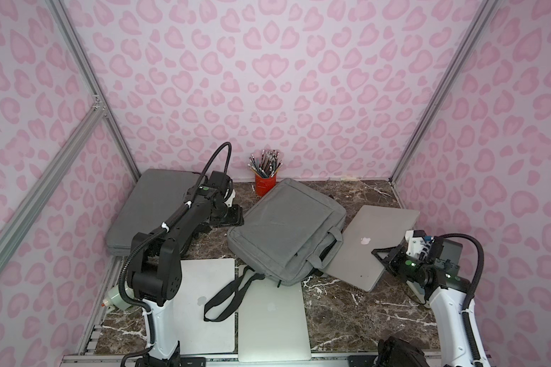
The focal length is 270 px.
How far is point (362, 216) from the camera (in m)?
0.989
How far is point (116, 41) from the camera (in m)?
0.827
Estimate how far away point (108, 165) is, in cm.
103.7
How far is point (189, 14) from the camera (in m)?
0.785
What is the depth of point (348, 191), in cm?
118.6
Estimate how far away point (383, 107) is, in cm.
99.7
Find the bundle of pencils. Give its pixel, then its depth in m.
(266, 166), 1.113 m
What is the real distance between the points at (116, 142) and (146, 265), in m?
0.715
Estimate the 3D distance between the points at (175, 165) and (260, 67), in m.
0.566
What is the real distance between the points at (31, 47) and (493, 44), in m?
1.257
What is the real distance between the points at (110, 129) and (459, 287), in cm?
116.8
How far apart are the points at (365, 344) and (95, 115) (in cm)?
112.7
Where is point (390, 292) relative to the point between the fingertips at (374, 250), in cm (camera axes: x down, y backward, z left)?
15.7, -8.3, -9.3
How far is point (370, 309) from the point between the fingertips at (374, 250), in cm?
20.8
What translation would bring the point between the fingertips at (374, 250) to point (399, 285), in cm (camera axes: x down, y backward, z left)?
13.8, -9.4, -12.8
